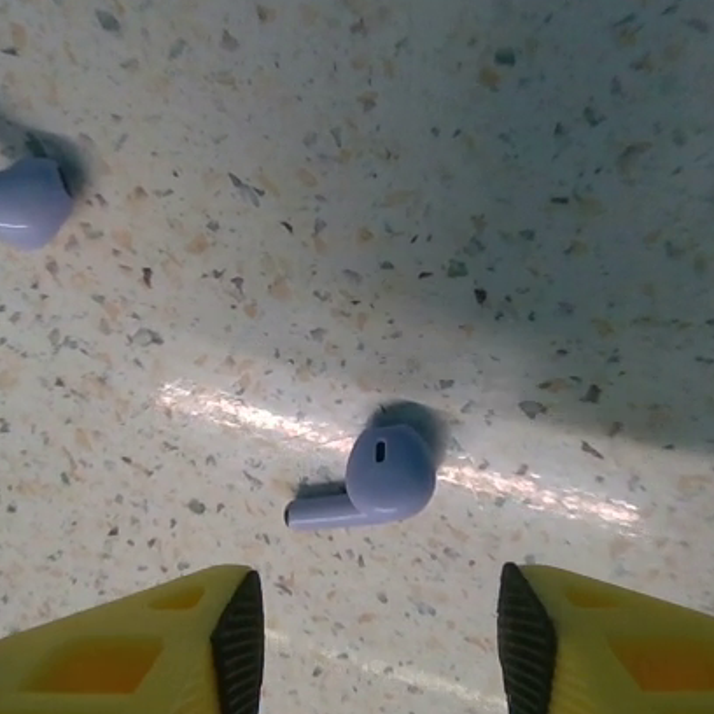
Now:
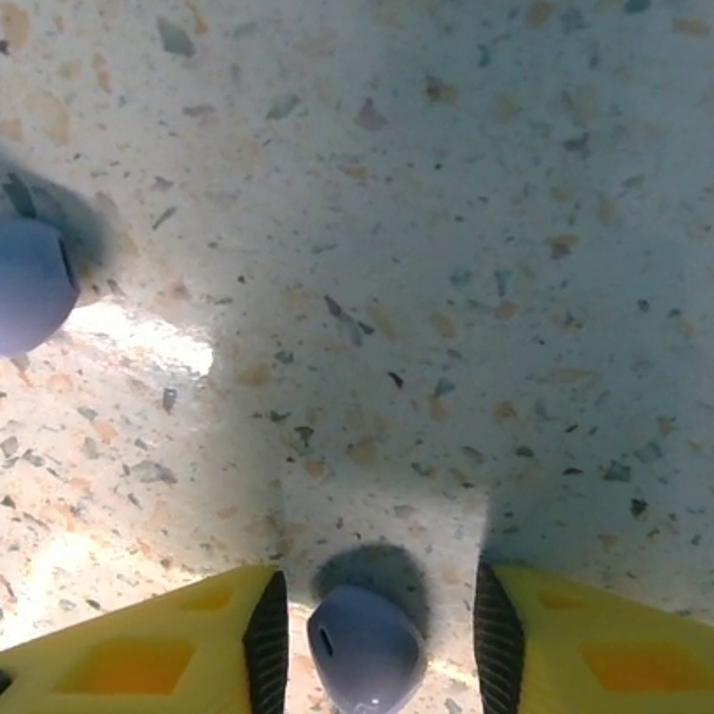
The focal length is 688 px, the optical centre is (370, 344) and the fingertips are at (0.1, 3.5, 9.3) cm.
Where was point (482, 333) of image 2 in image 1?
[333, 178]
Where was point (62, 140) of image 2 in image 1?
[54, 103]
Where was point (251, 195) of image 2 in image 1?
[169, 113]
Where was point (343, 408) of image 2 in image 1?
[258, 257]
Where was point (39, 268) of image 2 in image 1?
[44, 182]
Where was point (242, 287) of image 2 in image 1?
[176, 180]
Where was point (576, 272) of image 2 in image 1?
[383, 117]
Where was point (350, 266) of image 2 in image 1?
[239, 148]
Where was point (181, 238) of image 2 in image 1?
[133, 154]
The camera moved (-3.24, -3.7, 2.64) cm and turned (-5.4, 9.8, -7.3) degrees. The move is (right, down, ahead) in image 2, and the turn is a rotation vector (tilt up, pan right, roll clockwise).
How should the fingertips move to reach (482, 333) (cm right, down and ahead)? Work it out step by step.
Match in image 1: (333, 178)
Lens distortion: small
With the camera's turn undone = (333, 178) rotated by (5.4, -9.8, 7.3) degrees = (237, 92)
Disparity in x = 237 - 482 = -245 px
Pixels from centre = 237 - 370 = -133 px
Depth = (focal length * move right - pixels from centre * move ahead) / disparity = (688 * (-3.24) - (-133) * 2.64) / (-245) = (-2229.12 - (-351.12)) / (-245) = -1878 / (-245) = 7.7 cm
Right of the camera = (x - centre x) * depth / focal length = (482 - 370) * 7.7 / 688 = 1.3 cm
Down from the camera = (y - centre y) * depth / focal length = (333 - 344) * 7.7 / 688 = -0.1 cm
Offset = (right, down, depth) - fingertips = (1.3, -0.1, 7.7) - (0.1, 3.5, 9.3) = (1.2, -3.6, -1.6) cm
If I closed now, would that point be between the fingertips? no
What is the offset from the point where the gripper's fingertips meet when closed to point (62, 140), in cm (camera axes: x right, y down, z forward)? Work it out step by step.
Match in image 1: (54, 103)
Lens distortion: small
With the camera's turn undone = (54, 103) rotated by (5.4, -9.8, 7.3) degrees = (-76, -54)
Disparity in y = -54 - 140 = -194 px
Pixels from centre = -54 - 344 = -398 px
Depth = (focal length * move down - pixels from centre * move ahead) / disparity = (688 * (-3.7) - (-398) * 2.64) / (-194) = (-2545.6 - (-1050.72)) / (-194) = -1494.88 / (-194) = 7.7 cm
Right of the camera = (x - centre x) * depth / focal length = (62 - 370) * 7.7 / 688 = -3.4 cm
Down from the camera = (y - centre y) * depth / focal length = (140 - 344) * 7.7 / 688 = -2.3 cm
Offset = (right, down, depth) - fingertips = (-3.4, -2.3, 7.7) - (0.1, 3.5, 9.3) = (-3.5, -5.8, -1.6) cm
If I closed now, would that point be between the fingertips? no
